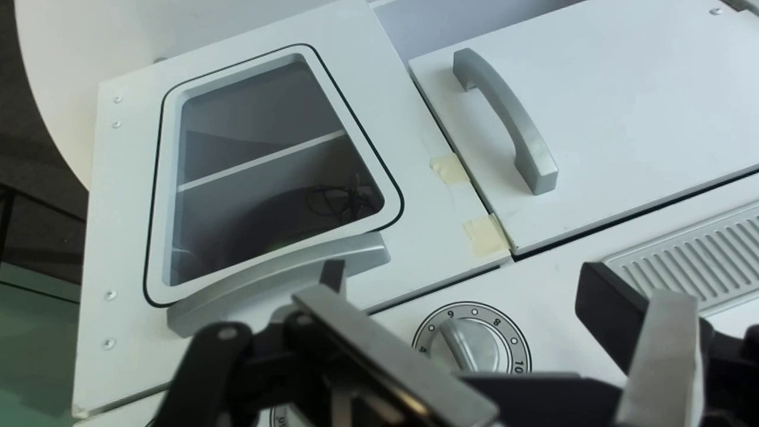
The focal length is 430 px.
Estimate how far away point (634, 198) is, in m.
0.242
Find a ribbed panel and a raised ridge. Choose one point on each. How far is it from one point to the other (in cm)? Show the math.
Ribbed panel: pixel (711, 254), depth ≈ 22.2 cm
Raised ridge: pixel (459, 344), depth ≈ 20.8 cm
Difference in the image plane ≈ 13.8 cm
Depth difference = 22.2 - 20.8 = 1.4 cm
Straight-line distance = sqrt(difference in the image plane^2 + depth difference^2) = sqrt(13.8^2 + 1.4^2) = 13.9 cm
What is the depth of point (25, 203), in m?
1.362
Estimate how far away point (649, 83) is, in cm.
28.0
